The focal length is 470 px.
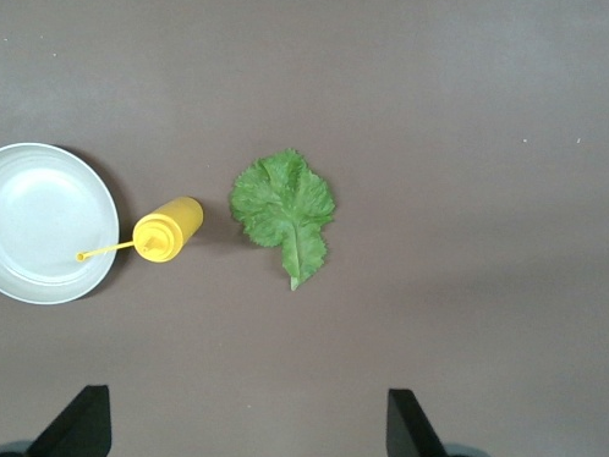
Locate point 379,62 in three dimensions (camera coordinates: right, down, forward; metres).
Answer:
(0.087, -0.193, 0.554)

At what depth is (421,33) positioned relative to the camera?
0.549 meters

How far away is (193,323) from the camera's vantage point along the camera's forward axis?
0.608m

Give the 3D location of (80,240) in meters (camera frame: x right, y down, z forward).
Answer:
(-0.280, 0.014, 0.576)

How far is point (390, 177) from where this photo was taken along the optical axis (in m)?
0.581

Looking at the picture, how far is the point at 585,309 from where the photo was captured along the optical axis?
0.621 m

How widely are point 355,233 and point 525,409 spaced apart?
33.8 centimetres

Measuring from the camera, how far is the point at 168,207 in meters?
0.507

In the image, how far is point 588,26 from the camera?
554mm

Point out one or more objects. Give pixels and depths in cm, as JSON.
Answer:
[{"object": "lettuce", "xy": [281, 208], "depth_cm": 56.7}]

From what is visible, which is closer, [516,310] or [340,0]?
[340,0]

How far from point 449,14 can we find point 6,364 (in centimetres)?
71.1

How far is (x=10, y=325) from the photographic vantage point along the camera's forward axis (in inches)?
23.66

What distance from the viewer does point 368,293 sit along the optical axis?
60.8cm

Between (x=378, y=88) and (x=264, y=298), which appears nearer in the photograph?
(x=378, y=88)

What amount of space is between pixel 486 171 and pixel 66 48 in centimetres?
52.0

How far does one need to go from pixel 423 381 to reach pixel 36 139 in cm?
58.0

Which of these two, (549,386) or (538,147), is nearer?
(538,147)
